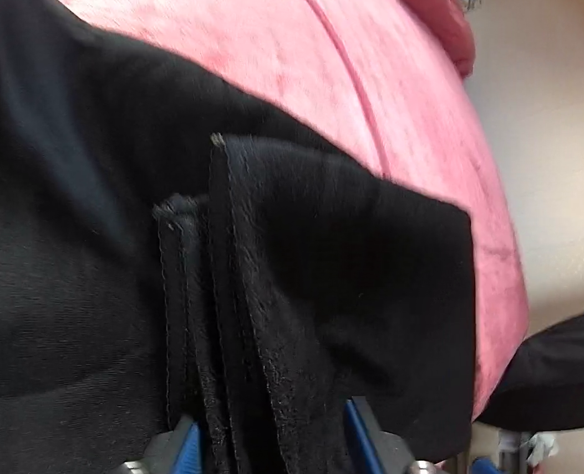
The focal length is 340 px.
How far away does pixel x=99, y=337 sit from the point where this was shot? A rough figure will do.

9 cm

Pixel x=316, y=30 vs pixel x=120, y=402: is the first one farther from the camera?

yes

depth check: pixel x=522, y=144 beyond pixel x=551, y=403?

yes

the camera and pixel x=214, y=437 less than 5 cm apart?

no

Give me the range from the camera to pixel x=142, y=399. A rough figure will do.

10 cm

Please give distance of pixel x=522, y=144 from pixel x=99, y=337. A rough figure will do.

218 cm

